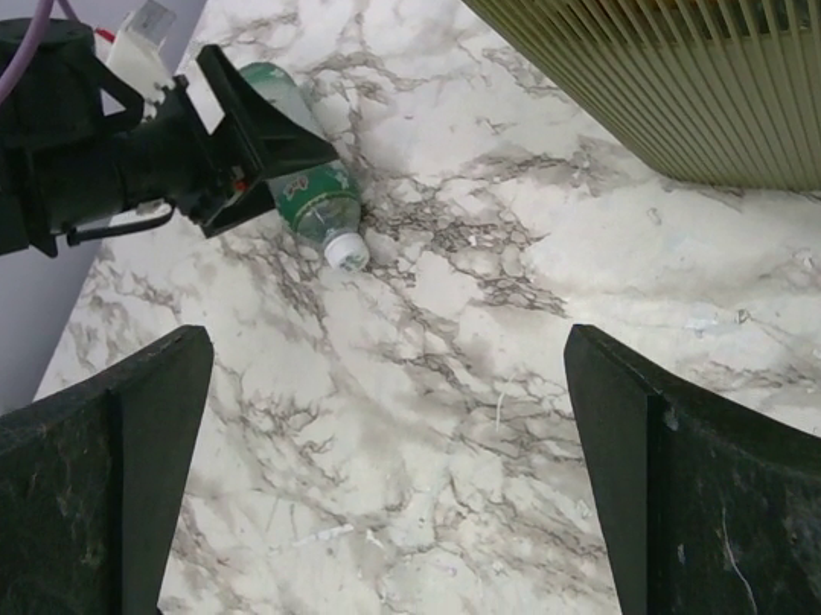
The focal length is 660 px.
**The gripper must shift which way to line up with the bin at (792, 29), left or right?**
right

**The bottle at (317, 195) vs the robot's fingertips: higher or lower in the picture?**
higher

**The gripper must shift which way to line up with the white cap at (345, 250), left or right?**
left

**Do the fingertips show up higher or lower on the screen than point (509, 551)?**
higher

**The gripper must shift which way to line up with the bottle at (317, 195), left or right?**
left

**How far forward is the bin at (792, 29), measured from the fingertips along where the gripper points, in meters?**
0.10 meters

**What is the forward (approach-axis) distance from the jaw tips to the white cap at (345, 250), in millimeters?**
254 millimeters

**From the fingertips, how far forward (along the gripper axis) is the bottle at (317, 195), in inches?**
11 inches

